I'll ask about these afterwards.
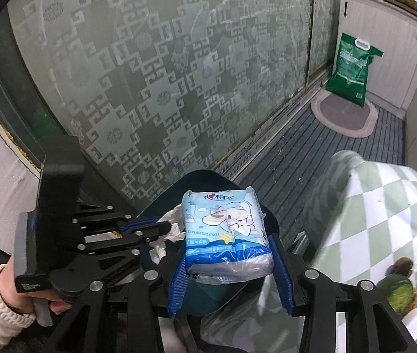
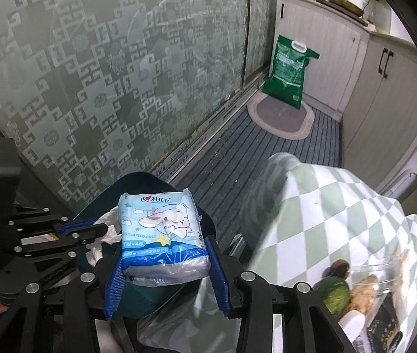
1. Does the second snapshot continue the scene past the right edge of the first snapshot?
yes
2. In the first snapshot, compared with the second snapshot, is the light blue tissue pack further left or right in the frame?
right
